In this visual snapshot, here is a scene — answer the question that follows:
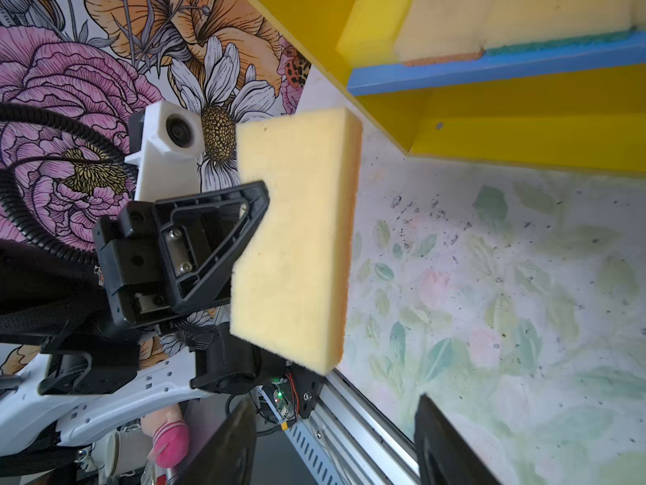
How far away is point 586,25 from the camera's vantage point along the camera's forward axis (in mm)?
133

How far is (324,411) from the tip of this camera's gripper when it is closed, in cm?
34.5

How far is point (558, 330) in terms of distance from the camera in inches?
8.88

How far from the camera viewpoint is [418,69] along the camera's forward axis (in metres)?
0.221

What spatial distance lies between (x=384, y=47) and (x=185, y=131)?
170 millimetres

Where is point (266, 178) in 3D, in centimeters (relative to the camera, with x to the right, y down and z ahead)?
(-3.0, -3.1, 14.8)

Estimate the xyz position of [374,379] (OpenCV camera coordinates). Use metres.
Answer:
(0.068, 0.167, 0.341)

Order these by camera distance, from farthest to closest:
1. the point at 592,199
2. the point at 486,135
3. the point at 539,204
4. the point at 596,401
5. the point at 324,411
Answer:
the point at 324,411 → the point at 486,135 → the point at 539,204 → the point at 592,199 → the point at 596,401

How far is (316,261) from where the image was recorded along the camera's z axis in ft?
0.442

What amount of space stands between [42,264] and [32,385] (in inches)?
6.46

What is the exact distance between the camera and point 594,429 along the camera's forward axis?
196 millimetres

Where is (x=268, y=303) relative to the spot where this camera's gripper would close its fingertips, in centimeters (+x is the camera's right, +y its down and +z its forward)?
(-3.3, -2.3, 6.0)

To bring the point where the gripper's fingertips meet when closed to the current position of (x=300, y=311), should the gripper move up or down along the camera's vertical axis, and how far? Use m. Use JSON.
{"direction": "up", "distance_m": 0.021}

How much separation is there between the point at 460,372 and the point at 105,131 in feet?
2.143

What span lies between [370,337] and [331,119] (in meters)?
0.301

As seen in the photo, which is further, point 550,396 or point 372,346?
point 372,346

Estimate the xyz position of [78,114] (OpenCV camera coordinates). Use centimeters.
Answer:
(-40.4, -19.8, 48.1)

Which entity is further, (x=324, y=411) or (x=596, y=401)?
(x=324, y=411)

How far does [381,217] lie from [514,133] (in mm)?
178

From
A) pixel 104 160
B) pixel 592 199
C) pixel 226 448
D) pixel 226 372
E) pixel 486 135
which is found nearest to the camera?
pixel 226 448

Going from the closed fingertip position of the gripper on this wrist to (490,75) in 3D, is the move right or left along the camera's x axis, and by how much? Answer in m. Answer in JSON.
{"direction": "right", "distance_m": 0.110}

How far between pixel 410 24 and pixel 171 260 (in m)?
0.230

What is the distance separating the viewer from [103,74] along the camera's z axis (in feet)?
1.598

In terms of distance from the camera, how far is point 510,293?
0.258 meters

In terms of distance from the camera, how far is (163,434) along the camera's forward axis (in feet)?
2.022

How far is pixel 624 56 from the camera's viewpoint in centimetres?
13.3

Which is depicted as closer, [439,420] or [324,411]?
[439,420]
